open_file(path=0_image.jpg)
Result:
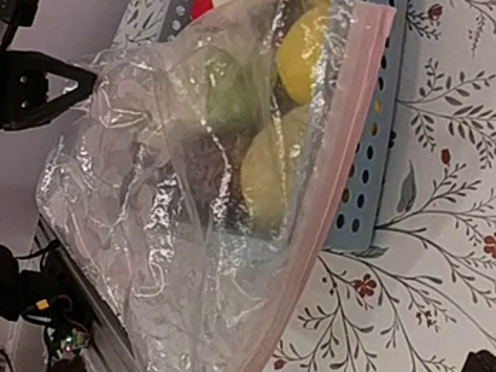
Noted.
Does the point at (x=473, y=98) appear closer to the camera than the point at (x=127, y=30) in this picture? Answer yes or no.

yes

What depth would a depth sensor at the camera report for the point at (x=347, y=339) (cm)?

29.6 centimetres

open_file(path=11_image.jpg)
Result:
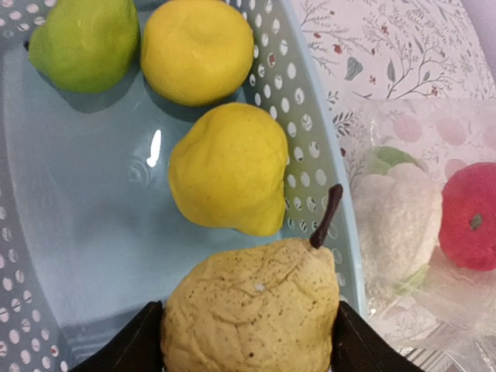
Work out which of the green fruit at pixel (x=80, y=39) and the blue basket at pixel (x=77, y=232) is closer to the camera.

the green fruit

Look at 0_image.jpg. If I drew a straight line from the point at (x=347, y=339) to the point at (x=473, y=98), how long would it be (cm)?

16.8 centimetres

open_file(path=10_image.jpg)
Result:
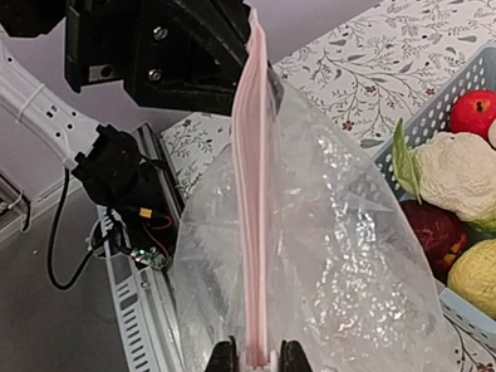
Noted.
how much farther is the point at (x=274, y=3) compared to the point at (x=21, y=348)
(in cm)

17.0 centimetres

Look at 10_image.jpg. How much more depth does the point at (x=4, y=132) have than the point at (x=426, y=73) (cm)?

10.6 centimetres

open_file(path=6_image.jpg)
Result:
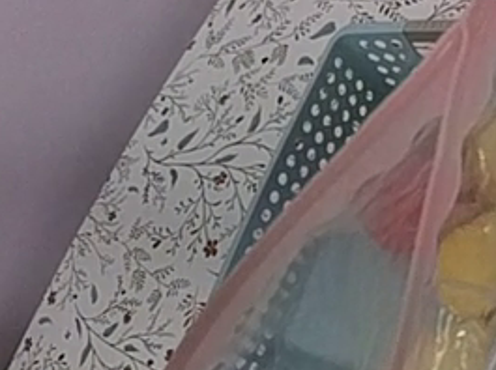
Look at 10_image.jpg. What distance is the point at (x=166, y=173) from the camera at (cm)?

66.3 centimetres

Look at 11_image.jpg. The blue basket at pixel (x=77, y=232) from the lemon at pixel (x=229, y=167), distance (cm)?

12.3 centimetres

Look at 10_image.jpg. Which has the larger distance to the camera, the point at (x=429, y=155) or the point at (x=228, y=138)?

the point at (x=228, y=138)

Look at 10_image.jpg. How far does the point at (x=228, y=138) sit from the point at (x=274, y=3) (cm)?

27.5 centimetres

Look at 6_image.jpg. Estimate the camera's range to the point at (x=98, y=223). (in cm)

73.3 centimetres

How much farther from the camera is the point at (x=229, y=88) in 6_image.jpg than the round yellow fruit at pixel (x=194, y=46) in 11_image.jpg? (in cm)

56.2 centimetres

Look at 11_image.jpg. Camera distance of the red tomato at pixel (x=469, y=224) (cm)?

11.7 centimetres

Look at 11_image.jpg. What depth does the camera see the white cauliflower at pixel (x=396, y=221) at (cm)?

12.4 centimetres

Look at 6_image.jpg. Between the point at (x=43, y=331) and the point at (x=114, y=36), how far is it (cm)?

37.1 centimetres

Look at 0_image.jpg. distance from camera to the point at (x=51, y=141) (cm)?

78.3 centimetres

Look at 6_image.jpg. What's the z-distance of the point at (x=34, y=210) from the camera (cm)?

76.0 centimetres

